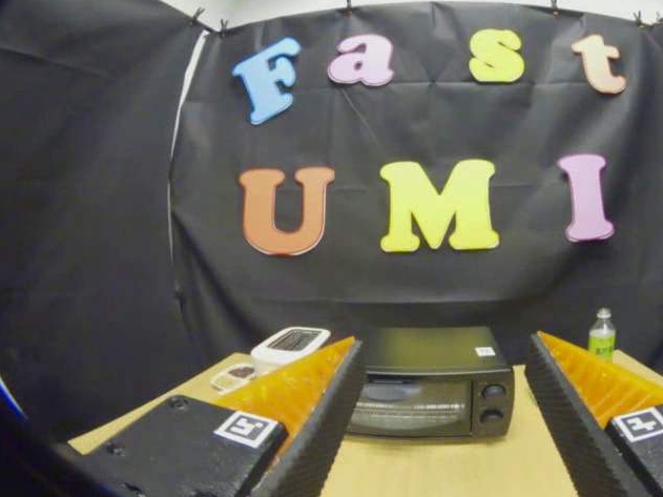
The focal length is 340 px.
Between the toaster oven at (433, 381) and the small dish at (233, 375), the one that comes first in depth is the toaster oven.
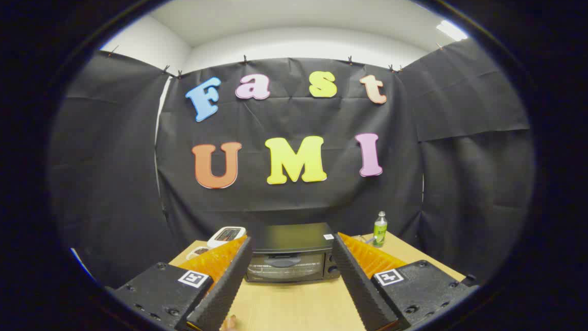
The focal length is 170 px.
Between the toaster oven at (292, 253) and the small green bottle at (380, 229), the one that comes first in depth is the toaster oven.
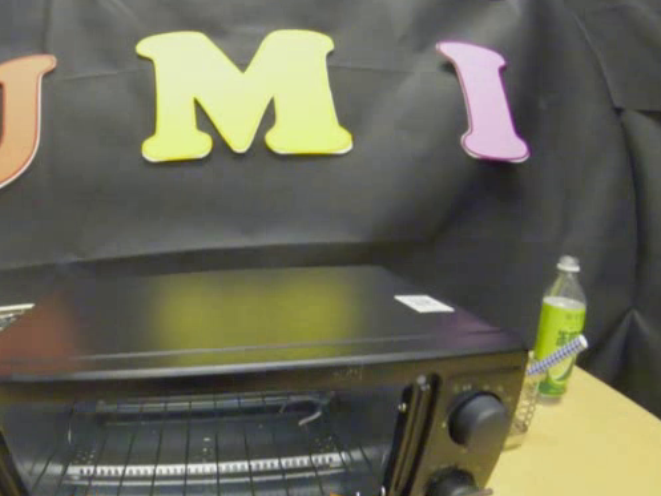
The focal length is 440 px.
Between the green bottle at (559, 331) and the black toaster oven at (229, 391), the one that comes first in depth is the black toaster oven.
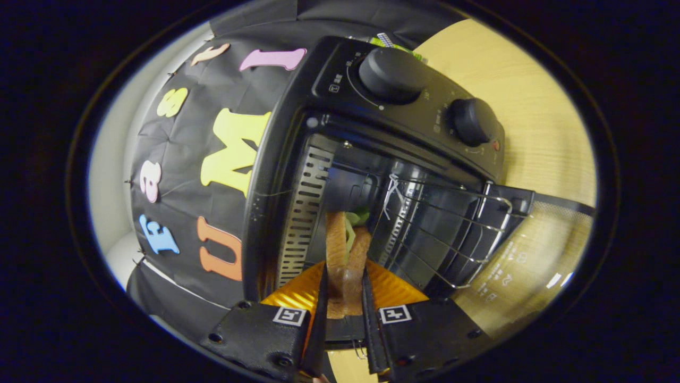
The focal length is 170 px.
Between point (398, 82) and point (241, 166), the one that comes first in depth is point (398, 82).
